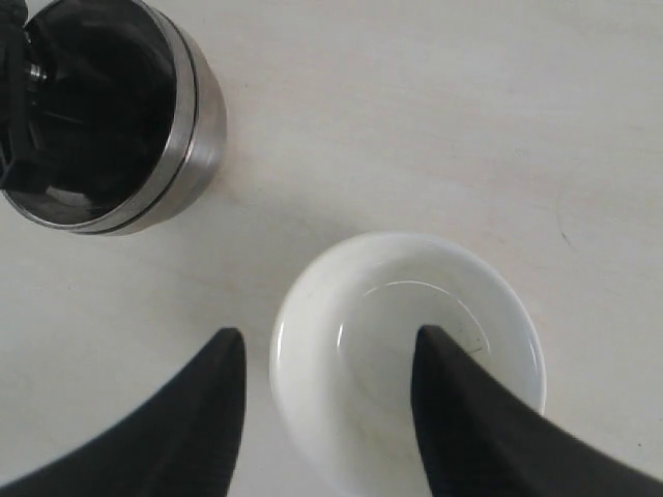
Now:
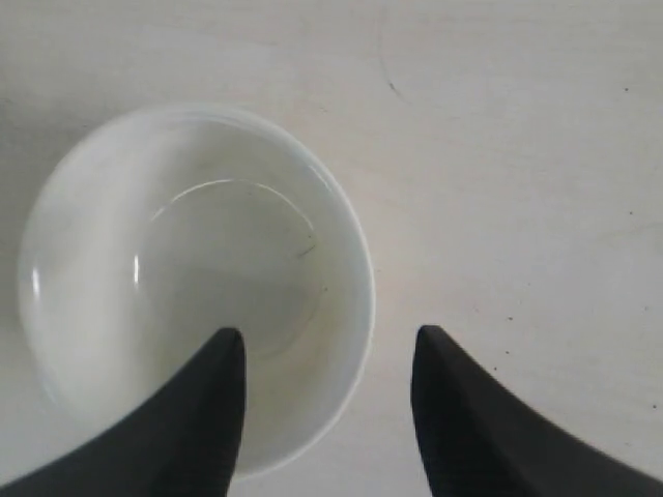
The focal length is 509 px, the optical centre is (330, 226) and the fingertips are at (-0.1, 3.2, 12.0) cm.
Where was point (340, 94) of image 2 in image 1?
[518, 234]
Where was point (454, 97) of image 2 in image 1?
[615, 254]
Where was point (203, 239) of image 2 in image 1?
[393, 322]
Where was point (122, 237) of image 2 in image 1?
[336, 309]
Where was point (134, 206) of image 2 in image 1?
[351, 289]
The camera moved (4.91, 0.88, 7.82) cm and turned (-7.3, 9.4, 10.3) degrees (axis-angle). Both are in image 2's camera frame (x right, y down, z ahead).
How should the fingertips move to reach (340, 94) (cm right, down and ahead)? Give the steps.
Same point in image 1: (518, 234)
Lens distortion: small
With the camera's turn undone = (518, 234) rotated by (7.3, -9.4, -10.3) degrees = (422, 145)
Disparity in x = 422 - 340 = 82 px
Pixels from centre = 422 - 330 = 92 px
Depth = (focal length * move right - pixels from centre * move ahead) / disparity = (509 * 4.91 - 92 * 7.82) / 82 = (2499.19 - 719.44) / 82 = 1779.75 / 82 = 21.7 cm
Right of the camera = (x - centre x) * depth / focal length = (340 - 330) * 21.7 / 509 = 0.4 cm
Down from the camera = (y - centre y) * depth / focal length = (94 - 226) * 21.7 / 509 = -5.6 cm
From the fingertips = (right, down, depth) - fingertips = (0.4, -5.6, 21.7) - (-0.1, 3.2, 12.0) = (0.5, -8.8, 9.7) cm
Is that point where the fingertips would close? no
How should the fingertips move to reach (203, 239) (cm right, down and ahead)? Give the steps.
Same point in image 1: (393, 322)
Lens distortion: small
With the camera's turn undone = (393, 322) rotated by (7.3, -9.4, -10.3) degrees = (319, 251)
Disparity in x = 319 - 203 = 116 px
Pixels from centre = 319 - 330 = -11 px
Depth = (focal length * move right - pixels from centre * move ahead) / disparity = (509 * 4.91 - (-11) * 7.82) / 116 = (2499.19 - (-86.02)) / 116 = 2585.21 / 116 = 22.3 cm
Right of the camera = (x - centre x) * depth / focal length = (203 - 330) * 22.3 / 509 = -5.6 cm
Down from the camera = (y - centre y) * depth / focal length = (239 - 226) * 22.3 / 509 = 0.6 cm
From the fingertips = (right, down, depth) - fingertips = (-5.6, 0.6, 22.3) - (-0.1, 3.2, 12.0) = (-5.5, -2.6, 10.3) cm
Is that point where the fingertips would close? no
